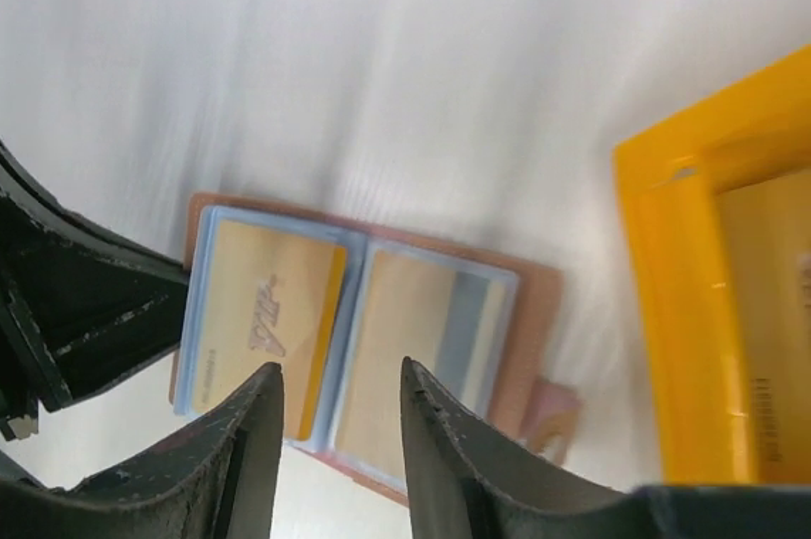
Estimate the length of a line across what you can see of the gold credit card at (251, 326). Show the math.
Real size: about 5.3 cm
Endpoints: (202, 316), (329, 343)
Size in pixels = sqrt((329 - 202)^2 + (343 - 316)^2) = 130 px
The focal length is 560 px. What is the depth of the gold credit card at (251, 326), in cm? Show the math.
Distance = focal length * real size / size in pixels = 560 * 5.3 / 130 = 22.8 cm
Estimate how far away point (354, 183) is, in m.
0.229
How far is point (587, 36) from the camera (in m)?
0.186
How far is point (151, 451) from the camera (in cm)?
8.7
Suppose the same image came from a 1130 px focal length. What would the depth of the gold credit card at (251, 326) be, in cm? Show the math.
Distance = focal length * real size / size in pixels = 1130 * 5.3 / 130 = 46.1 cm
